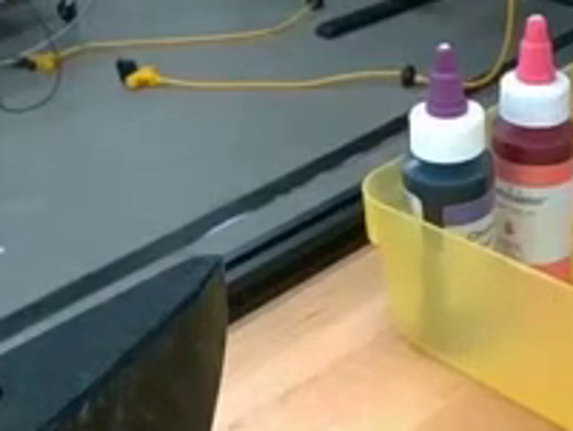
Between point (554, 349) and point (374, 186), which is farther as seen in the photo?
point (374, 186)

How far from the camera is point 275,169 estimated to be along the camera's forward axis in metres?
2.365

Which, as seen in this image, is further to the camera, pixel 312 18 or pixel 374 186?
pixel 312 18

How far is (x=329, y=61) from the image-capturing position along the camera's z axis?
9.542 feet

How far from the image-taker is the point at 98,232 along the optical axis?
7.167 feet

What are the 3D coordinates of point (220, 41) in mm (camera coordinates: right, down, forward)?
(-211, -587, 3128)

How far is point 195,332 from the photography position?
0.098 metres

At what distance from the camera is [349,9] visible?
3283 mm

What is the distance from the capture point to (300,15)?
3.259 meters

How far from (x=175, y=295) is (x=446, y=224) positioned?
25.4 centimetres

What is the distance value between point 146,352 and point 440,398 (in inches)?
10.98

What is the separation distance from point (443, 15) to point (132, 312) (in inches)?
127.07

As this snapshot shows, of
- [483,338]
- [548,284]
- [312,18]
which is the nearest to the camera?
[548,284]

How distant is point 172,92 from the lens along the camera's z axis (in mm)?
2812

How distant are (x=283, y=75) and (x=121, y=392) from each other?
9.171 feet

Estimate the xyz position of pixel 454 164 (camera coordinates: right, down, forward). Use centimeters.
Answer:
(6.2, -1.9, 33.1)

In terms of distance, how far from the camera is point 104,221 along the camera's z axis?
2.220 metres

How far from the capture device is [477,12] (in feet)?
10.411

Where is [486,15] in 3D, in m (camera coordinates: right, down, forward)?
(0.700, -0.698, 3.133)

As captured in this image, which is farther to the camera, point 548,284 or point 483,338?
point 483,338

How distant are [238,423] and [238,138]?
2.191 metres

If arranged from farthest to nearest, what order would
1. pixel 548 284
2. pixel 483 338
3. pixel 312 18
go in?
1. pixel 312 18
2. pixel 483 338
3. pixel 548 284

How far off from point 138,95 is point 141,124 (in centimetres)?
20.4
